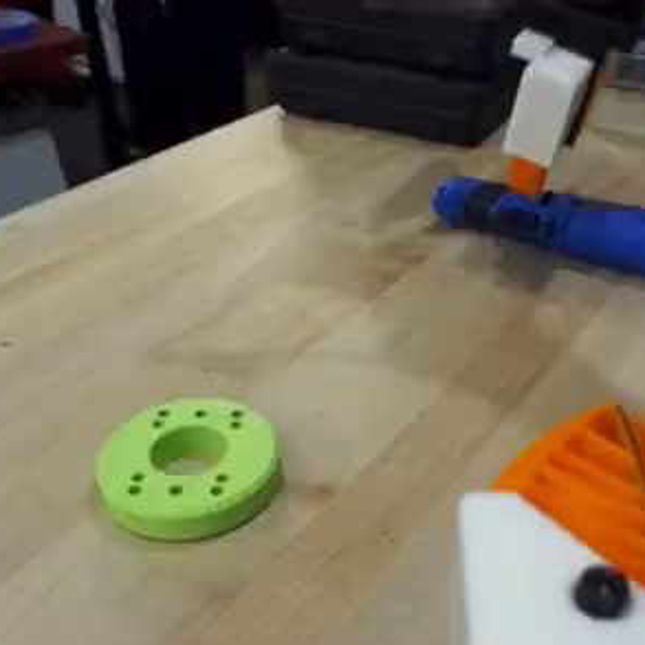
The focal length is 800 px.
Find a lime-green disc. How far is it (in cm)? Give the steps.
Pixel: (188, 463)
Endpoints: (97, 481), (278, 458)
Span in pixels = √((278 - 97)² + (481 - 458)²) = 182 px
Physical span ≈ 8.6 cm
Depth = focal length · physical span / span in pixels = 800 · 8.6 / 182 = 37.8 cm
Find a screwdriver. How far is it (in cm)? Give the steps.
Pixel: (637, 241)
Endpoints: (576, 255), (586, 199)
Span in pixels = √((586 - 576)² + (255 - 199)²) = 57 px
Physical span ≈ 4.2 cm
Depth = focal length · physical span / span in pixels = 800 · 4.2 / 57 = 58.9 cm
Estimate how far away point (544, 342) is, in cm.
52.4
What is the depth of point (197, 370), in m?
0.488
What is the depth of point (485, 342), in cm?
52.2
